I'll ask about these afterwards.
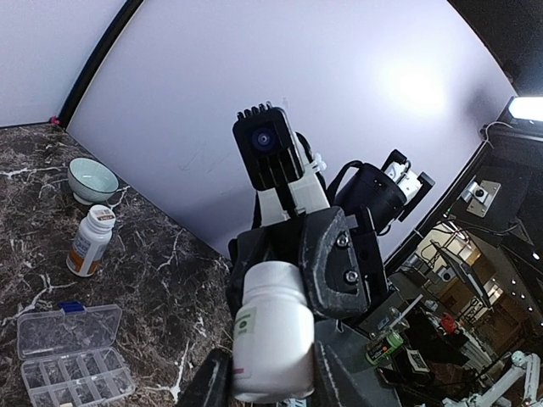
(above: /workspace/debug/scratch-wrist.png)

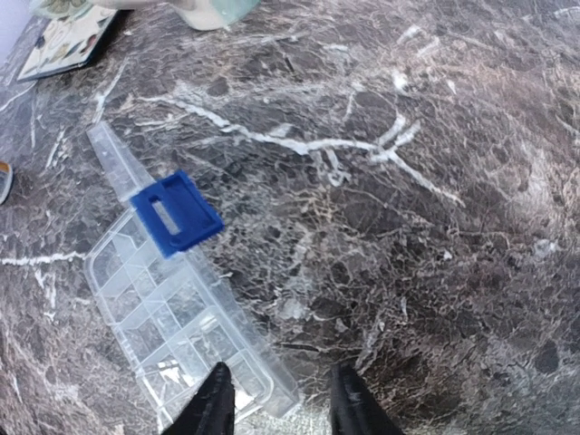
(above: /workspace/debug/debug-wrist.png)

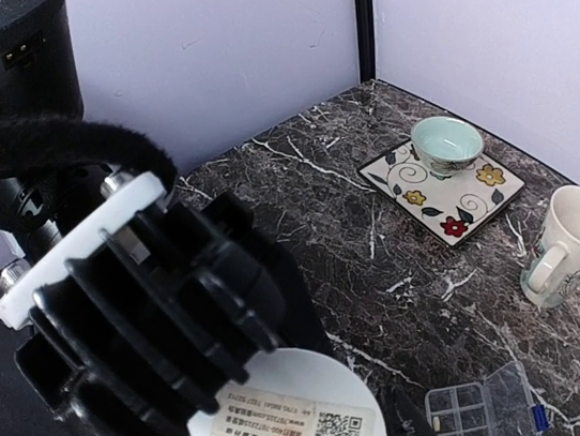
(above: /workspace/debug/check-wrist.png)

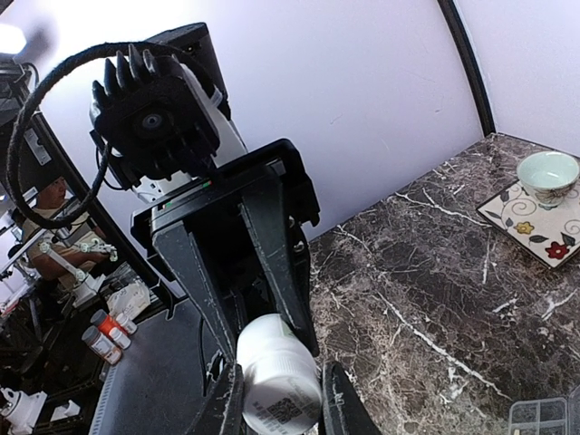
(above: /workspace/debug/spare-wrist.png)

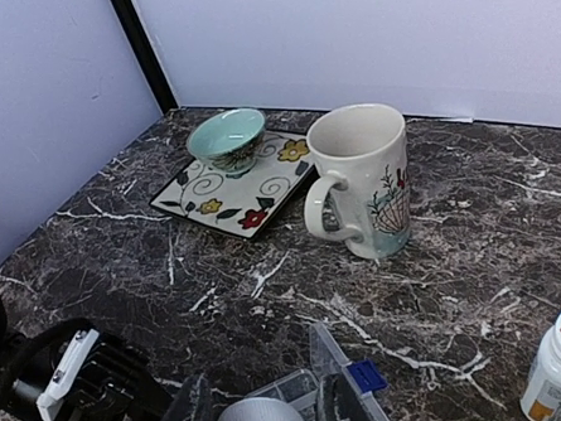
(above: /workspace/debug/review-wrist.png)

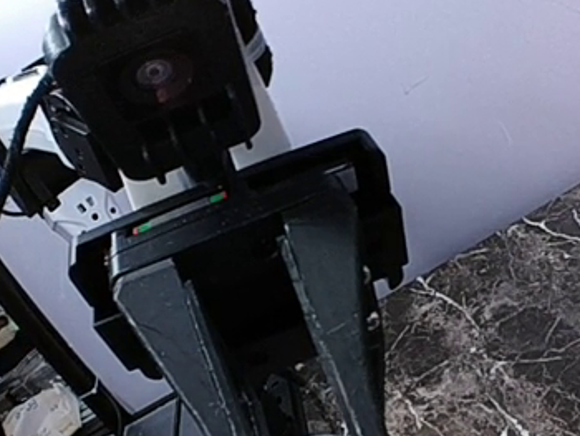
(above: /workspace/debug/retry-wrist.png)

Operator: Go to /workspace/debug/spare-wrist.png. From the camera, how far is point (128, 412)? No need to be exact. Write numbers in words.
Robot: fifty centimetres
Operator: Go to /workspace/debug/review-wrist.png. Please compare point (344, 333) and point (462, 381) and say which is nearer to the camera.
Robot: point (462, 381)
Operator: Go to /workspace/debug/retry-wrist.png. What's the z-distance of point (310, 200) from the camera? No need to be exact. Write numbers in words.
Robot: fifteen centimetres
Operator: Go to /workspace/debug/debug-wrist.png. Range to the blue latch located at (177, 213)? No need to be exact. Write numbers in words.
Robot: nine centimetres
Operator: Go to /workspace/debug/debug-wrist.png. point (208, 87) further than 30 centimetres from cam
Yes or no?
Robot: no
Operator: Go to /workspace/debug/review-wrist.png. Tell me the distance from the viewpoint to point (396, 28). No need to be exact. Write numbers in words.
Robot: fifty-seven centimetres
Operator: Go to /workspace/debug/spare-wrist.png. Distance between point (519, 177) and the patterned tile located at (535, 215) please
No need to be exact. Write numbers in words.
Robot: seven centimetres
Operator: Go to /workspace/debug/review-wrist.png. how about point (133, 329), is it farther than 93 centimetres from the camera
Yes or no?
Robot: no
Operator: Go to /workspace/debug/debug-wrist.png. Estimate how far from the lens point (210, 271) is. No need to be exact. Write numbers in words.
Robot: sixteen centimetres
